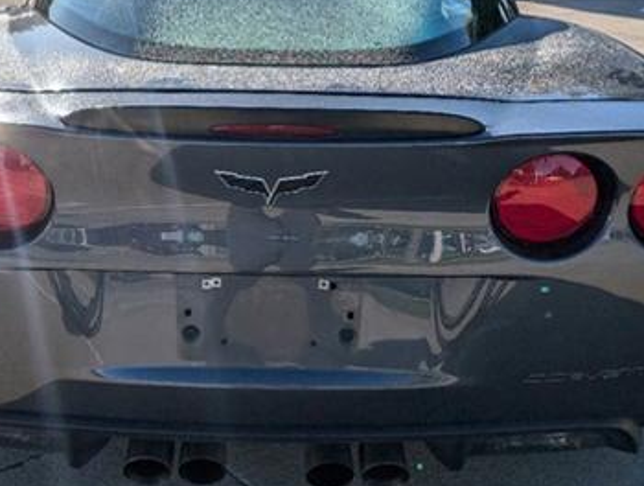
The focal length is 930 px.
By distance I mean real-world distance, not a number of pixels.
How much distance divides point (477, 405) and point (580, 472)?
0.82 metres

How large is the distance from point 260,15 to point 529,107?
2.90 ft

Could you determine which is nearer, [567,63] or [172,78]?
[172,78]

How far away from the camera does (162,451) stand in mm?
2042

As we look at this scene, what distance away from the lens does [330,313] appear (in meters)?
1.86

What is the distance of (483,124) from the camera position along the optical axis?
6.04 ft

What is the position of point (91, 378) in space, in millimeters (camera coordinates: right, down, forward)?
(-470, 275, 1873)

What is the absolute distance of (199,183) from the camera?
68.2 inches

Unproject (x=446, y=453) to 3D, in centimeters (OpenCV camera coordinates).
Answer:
(27, 46, 206)

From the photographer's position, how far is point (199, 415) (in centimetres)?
190

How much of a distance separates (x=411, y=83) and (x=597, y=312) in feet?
1.99

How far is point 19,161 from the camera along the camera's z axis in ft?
5.80

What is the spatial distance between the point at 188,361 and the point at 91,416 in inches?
9.7

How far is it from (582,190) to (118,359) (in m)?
0.99

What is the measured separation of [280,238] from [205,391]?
0.36 m

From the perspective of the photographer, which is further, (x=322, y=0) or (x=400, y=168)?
(x=322, y=0)

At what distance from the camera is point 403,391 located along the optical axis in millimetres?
1917

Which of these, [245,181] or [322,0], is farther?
[322,0]

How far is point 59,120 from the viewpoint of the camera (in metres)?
1.76

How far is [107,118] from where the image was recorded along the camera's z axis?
1.75m

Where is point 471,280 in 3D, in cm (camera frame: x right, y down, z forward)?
(30, 7, 187)
